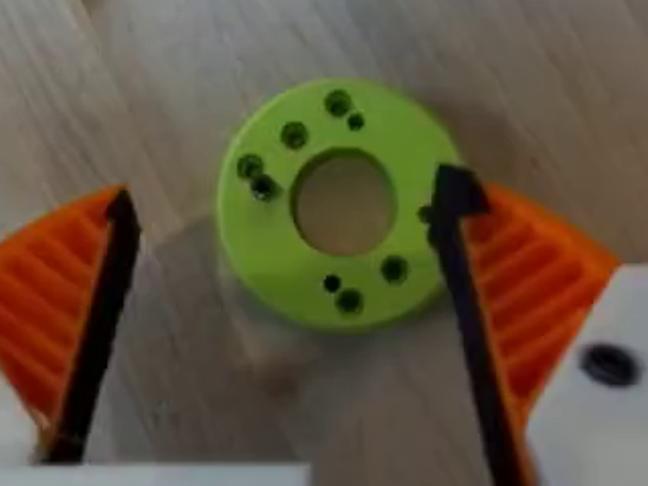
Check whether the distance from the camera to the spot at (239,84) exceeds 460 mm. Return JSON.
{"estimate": false}

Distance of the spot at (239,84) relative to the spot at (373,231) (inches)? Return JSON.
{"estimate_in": 3.1}

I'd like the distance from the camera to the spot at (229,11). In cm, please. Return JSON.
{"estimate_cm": 29.2}

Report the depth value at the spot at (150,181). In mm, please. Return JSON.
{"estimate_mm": 283}

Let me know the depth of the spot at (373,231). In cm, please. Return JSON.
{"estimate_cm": 27.7}

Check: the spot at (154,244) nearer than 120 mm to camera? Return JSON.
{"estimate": false}

